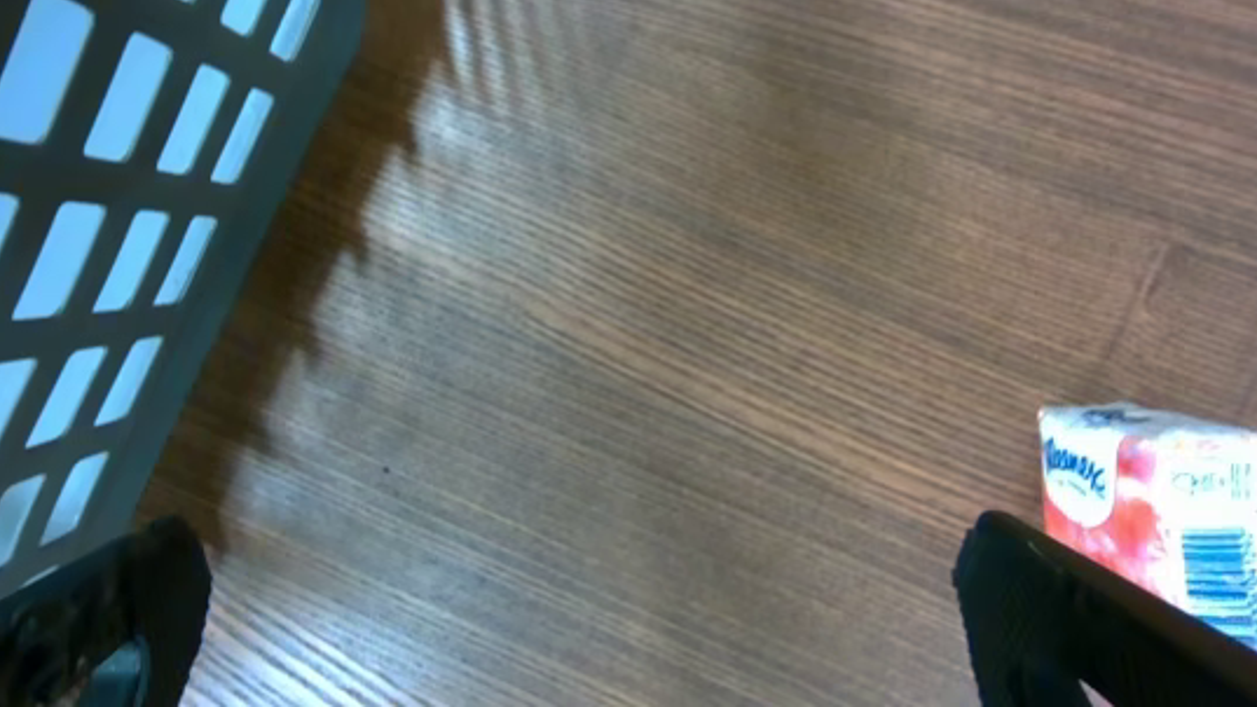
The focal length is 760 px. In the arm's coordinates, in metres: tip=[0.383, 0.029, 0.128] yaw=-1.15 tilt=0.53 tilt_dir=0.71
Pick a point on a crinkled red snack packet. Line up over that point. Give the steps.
Crinkled red snack packet: at (1164, 483)
Where the gripper would land: (660, 422)
Offset right in the image ≈ 0.113 m
Offset up in the image ≈ -0.005 m
Image right, in the arm's axes = (cos(yaw), sin(yaw)) = (cos(-1.15), sin(-1.15)) = (0.408, -0.913)
Image up, in the arm's axes = (-sin(yaw), cos(yaw)) = (0.913, 0.408)
Move = offset right · image right + offset up · image up = 0.113 · (0.408, -0.913) + (-0.005) · (0.913, 0.408) = (0.042, -0.105) m
Goal = tip + move = (0.383, 0.029) + (0.042, -0.105) = (0.425, -0.076) m
Distance to move = √(0.042² + (-0.105)²) = 0.113 m
Lined up before the move (within 0.02 m)? 0.113 ≥ 0.02, so no
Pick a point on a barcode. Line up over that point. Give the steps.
Barcode: at (1223, 553)
Where the gripper would land: (660, 422)
Offset right in the image ≈ 0.123 m
Offset up in the image ≈ -0.019 m
Image right, in the arm's axes = (cos(yaw), sin(yaw)) = (cos(-1.15), sin(-1.15)) = (0.408, -0.913)
Image up, in the arm's axes = (-sin(yaw), cos(yaw)) = (0.913, 0.408)
Move = offset right · image right + offset up · image up = 0.123 · (0.408, -0.913) + (-0.019) · (0.913, 0.408) = (0.033, -0.120) m
Goal = tip + move = (0.383, 0.029) + (0.033, -0.120) = (0.416, -0.091) m
Distance to move = √(0.033² + (-0.120)²) = 0.124 m
Lined up before the move (within 0.02 m)? 0.124 ≥ 0.02, so no
